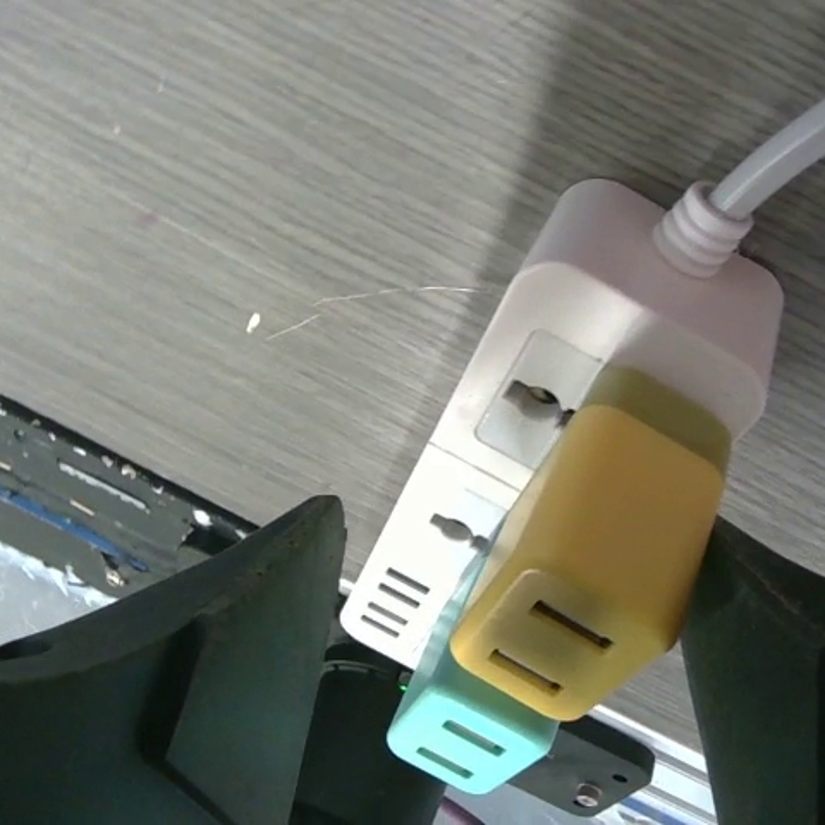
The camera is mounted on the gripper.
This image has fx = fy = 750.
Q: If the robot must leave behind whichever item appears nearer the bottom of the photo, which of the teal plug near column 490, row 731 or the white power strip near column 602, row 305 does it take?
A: The white power strip
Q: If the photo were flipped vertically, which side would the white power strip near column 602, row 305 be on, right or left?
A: Right
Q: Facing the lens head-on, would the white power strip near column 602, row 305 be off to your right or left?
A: Left
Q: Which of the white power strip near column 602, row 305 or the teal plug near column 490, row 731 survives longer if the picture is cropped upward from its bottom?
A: The white power strip
